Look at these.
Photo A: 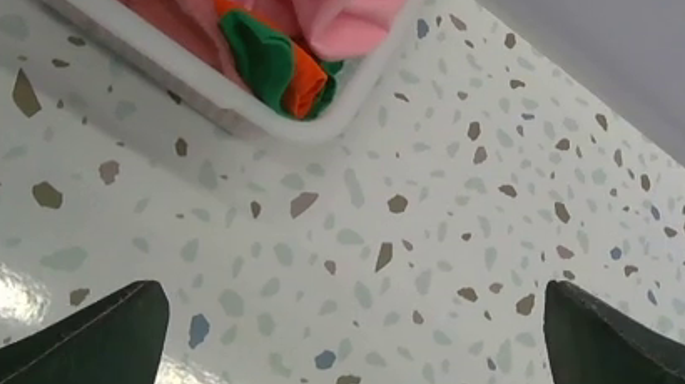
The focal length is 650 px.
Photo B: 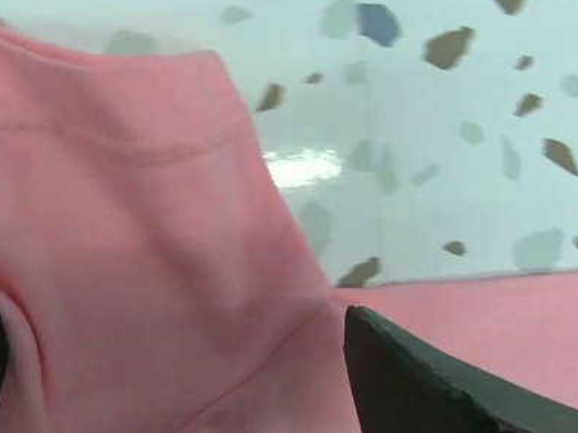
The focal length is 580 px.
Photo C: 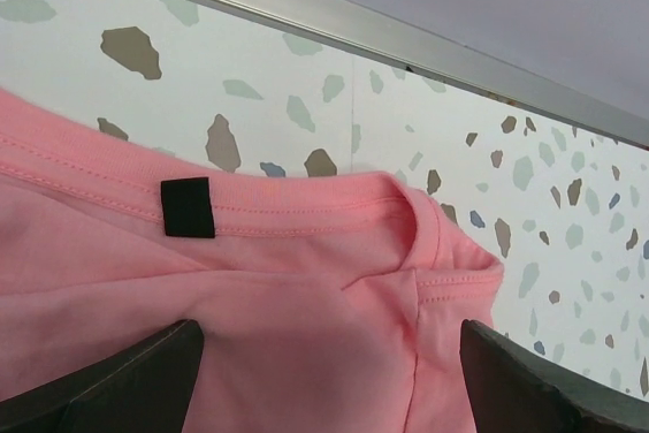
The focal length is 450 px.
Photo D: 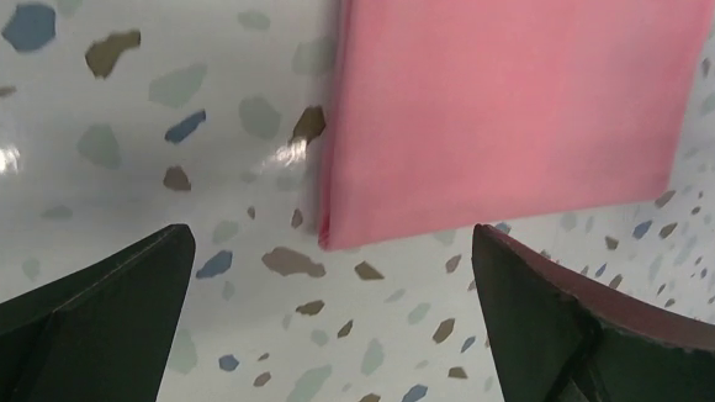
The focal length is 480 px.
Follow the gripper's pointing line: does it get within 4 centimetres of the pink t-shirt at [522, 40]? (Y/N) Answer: N.
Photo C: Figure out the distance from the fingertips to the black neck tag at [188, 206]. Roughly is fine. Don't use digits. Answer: Six centimetres.
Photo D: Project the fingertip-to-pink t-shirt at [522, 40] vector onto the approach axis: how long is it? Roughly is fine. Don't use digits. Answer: Eleven centimetres.
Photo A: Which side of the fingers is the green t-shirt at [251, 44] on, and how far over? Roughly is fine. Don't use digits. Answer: Left six centimetres.
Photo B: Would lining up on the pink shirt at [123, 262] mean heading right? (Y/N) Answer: N.
